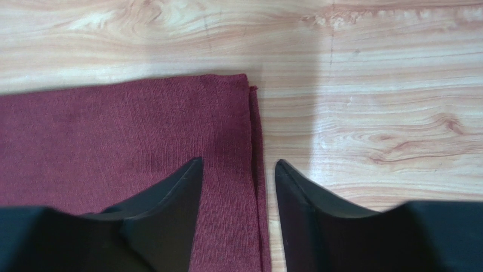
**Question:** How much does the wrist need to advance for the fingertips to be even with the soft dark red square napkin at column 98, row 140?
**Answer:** approx. 1.0 inches

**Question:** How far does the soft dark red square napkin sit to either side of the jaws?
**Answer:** left: 3.9 inches

